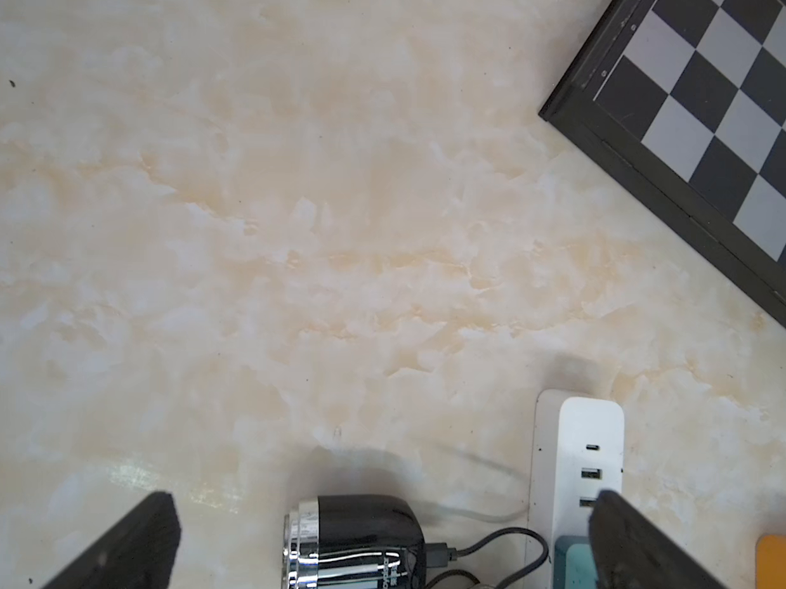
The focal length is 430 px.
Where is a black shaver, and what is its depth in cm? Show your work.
Pixel: (353, 563)
Opposite edges: (283, 566), (425, 566)
Span in pixels = 425 - 283 = 142 px
Real span ≈ 6.7 cm
Distance = focal length * real span / span in pixels = 430 * 6.7 / 142 = 20.3 cm
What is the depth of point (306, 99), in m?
0.250
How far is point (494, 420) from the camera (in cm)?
24.9
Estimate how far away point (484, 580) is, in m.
0.238
